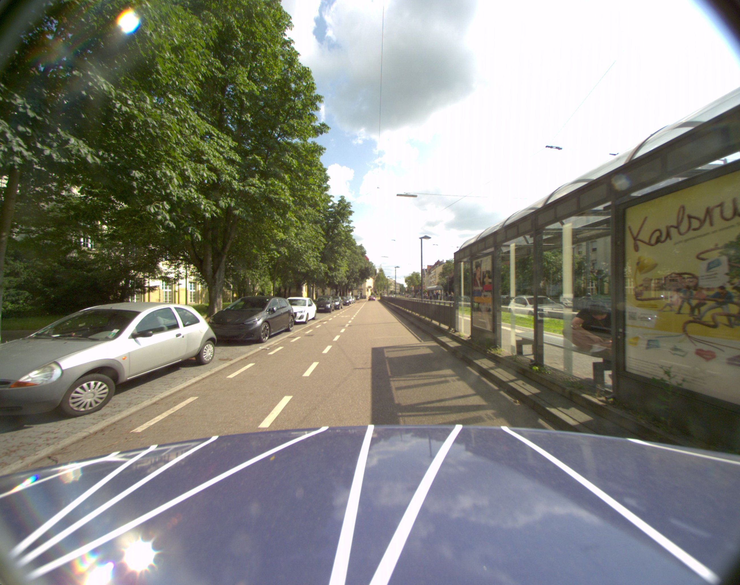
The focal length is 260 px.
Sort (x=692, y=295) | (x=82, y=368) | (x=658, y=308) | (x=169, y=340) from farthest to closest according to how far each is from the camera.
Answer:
(x=169, y=340) → (x=82, y=368) → (x=658, y=308) → (x=692, y=295)

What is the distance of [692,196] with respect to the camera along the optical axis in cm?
208

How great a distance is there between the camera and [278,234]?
14650 millimetres

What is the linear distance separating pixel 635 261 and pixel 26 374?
6.94 metres

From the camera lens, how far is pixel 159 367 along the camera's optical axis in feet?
15.1

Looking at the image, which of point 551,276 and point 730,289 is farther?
point 551,276

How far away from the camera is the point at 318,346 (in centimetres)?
858

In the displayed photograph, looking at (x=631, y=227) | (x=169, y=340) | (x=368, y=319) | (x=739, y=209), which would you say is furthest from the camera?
(x=368, y=319)

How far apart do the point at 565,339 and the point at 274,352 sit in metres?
7.22

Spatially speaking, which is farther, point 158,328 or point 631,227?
point 158,328

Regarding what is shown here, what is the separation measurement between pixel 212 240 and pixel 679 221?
49.1 ft

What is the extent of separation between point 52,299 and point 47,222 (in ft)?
33.5

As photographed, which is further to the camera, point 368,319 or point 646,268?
point 368,319

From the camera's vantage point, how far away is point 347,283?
55.4m

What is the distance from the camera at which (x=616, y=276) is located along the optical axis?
2737 millimetres

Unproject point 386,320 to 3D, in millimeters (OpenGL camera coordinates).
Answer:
(910, -1545, -16121)

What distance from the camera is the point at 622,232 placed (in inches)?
105

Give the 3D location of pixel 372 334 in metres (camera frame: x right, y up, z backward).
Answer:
(0.06, -1.59, -10.66)

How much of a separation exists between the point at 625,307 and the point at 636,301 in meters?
0.13

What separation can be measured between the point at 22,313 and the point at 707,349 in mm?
26018

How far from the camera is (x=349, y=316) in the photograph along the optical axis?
65.4 feet

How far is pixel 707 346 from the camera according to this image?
6.58 ft

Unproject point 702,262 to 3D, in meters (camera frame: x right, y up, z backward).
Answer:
(2.60, 0.26, -2.05)
